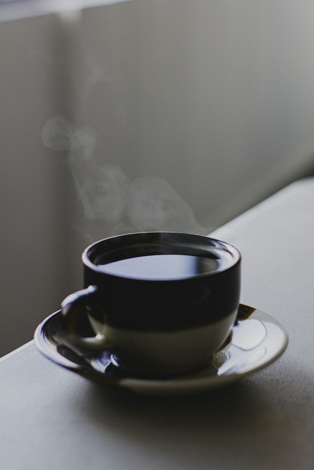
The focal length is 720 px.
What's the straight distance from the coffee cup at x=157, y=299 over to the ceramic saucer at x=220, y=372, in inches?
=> My estimate is 2.6 inches.
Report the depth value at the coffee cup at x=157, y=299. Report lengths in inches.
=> Around 16.0 inches.
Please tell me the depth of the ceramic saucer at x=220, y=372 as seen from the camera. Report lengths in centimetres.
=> 43.2 centimetres.
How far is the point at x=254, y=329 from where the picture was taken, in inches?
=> About 18.9 inches from the camera.
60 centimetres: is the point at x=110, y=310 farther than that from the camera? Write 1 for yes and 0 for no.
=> 0
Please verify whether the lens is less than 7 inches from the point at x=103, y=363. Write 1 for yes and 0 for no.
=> 0
